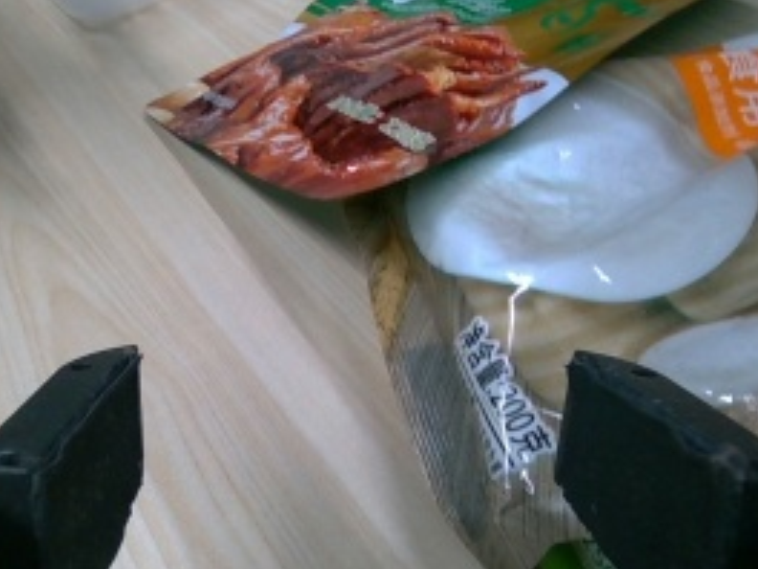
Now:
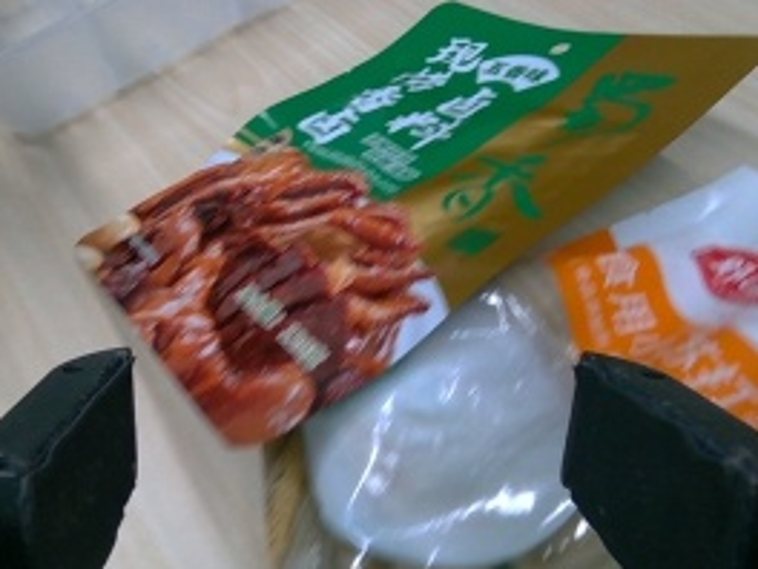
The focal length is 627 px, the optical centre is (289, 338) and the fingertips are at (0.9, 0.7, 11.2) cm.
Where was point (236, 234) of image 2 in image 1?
[320, 67]
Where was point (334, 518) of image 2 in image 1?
[460, 269]
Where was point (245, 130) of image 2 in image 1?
[317, 3]
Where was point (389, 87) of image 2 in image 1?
out of view
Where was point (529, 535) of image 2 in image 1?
[682, 276]
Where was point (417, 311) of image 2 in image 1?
[532, 90]
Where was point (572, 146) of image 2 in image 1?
out of view
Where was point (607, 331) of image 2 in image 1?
[734, 123]
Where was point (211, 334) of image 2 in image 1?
[300, 144]
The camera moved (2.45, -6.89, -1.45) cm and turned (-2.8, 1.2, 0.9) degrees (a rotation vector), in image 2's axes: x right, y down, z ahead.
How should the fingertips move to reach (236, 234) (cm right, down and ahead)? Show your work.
Match in image 1: (320, 67)
Lens distortion: small
With the camera's turn undone = (320, 67) rotated by (2.8, -1.2, -0.9) degrees = (303, 30)
Shift in y = 30 − 234 = -204 px
Pixels from centre = 30 − 338 = -308 px
Depth = (focal length × move down − pixels from centre × move ahead) ÷ shift = (627 × (-6.89) − (-308) × (-1.45)) ÷ (-204) = (-4320.03 − 446.6) ÷ (-204) = -4766.63 ÷ (-204) = 23.4 cm
Right of the camera = (x − centre x) × depth ÷ focal length = (236 − 289) × 23.4 ÷ 627 = -2.0 cm
Down from the camera = (y − centre y) × depth ÷ focal length = (234 − 338) × 23.4 ÷ 627 = -3.9 cm
Offset = (right, down, depth) − fingertips = (-2.0, -3.9, 23.4) − (0.9, 0.7, 11.2) = (-2.9, -4.6, 12.2) cm
Between the fingers? no
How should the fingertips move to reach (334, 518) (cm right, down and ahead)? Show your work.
Match in image 1: (460, 269)
Lens distortion: small
With the camera's turn undone = (460, 269) rotated by (2.8, -1.2, -0.9) degrees = (446, 236)
Shift in y = 236 − 518 = -282 px
Pixels from centre = 236 − 338 = -102 px
Depth = (focal length × move down − pixels from centre × move ahead) ÷ shift = (627 × (-6.89) − (-102) × (-1.45)) ÷ (-282) = (-4320.03 − 147.9) ÷ (-282) = -4467.93 ÷ (-282) = 15.8 cm
Right of the camera = (x − centre x) × depth ÷ focal length = (334 − 289) × 15.8 ÷ 627 = 1.1 cm
Down from the camera = (y − centre y) × depth ÷ focal length = (518 − 338) × 15.8 ÷ 627 = 4.5 cm
Offset = (right, down, depth) − fingertips = (1.1, 4.5, 15.8) − (0.9, 0.7, 11.2) = (0.2, 3.8, 4.6) cm
Between the fingers? no
